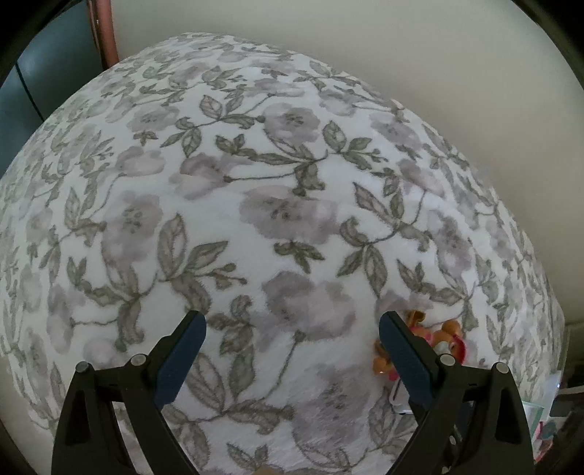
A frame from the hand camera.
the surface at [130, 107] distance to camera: 200 millimeters
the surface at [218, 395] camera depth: 123 millimeters
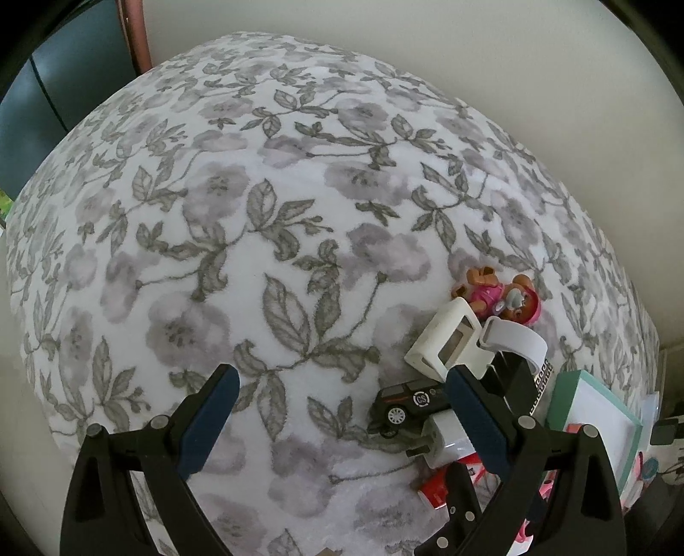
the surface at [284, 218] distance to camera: 197 millimeters
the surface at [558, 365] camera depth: 189 millimeters
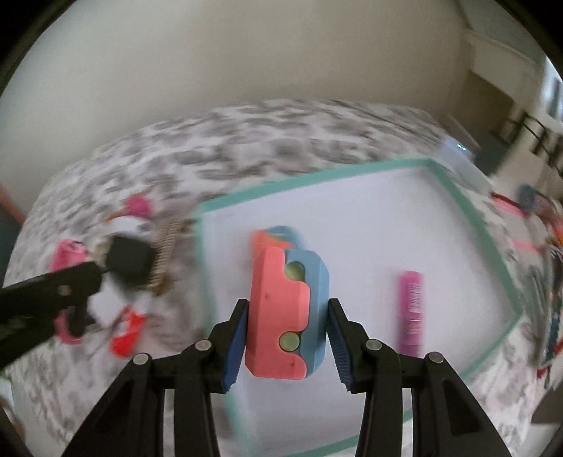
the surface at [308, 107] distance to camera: 341 millimeters
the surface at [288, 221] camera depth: 215 millimeters
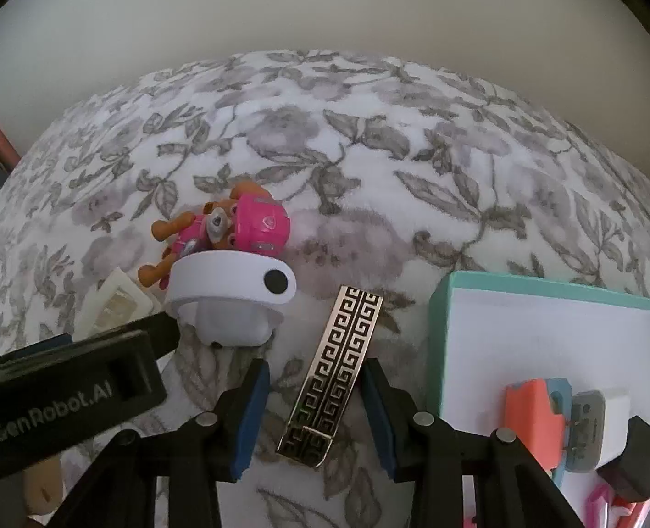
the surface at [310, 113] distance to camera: 208 millimeters
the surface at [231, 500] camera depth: 92 millimeters
